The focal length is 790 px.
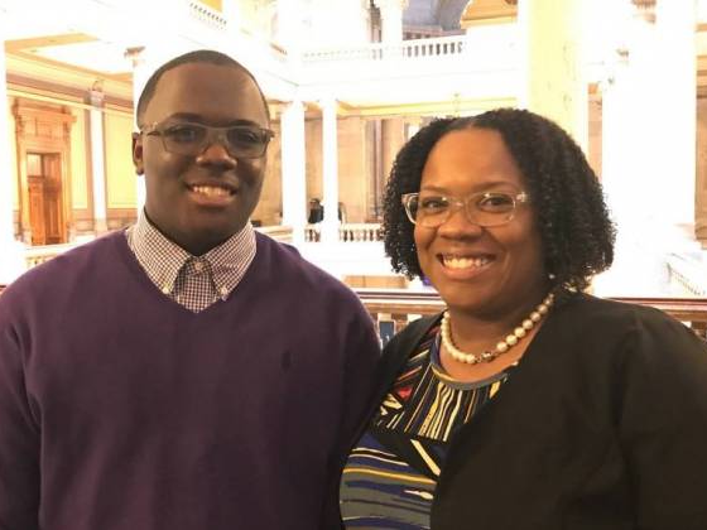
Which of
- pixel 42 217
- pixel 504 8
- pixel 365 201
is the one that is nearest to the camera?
pixel 504 8

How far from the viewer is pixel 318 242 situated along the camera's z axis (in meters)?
20.7

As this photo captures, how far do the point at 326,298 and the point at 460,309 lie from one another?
0.26m

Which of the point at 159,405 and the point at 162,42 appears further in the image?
the point at 162,42

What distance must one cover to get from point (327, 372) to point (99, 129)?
1859 cm

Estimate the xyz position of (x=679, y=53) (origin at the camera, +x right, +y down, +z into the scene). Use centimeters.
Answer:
(405, -263, 1012)

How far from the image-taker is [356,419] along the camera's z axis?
63.4 inches

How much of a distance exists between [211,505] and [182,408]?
0.59 ft

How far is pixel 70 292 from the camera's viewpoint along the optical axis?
4.70ft

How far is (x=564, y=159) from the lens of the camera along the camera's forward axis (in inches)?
57.5

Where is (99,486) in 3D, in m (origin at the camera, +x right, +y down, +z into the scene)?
(-0.45, 0.39, 1.39)

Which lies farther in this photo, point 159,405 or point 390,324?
point 390,324

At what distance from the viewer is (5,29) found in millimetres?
13565

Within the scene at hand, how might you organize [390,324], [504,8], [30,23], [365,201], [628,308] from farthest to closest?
[365,201], [30,23], [504,8], [390,324], [628,308]

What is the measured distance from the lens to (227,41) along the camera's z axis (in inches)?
630

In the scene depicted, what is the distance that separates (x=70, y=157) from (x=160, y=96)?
58.5 ft

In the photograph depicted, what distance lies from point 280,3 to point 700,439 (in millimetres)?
20476

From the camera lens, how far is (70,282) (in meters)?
1.45

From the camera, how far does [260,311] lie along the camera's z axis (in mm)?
1471

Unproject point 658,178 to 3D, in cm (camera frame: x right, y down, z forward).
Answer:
(404, -115, 1081)

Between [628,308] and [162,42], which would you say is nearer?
[628,308]

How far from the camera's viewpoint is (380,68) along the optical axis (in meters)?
20.2

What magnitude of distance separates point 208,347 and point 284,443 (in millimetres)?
227
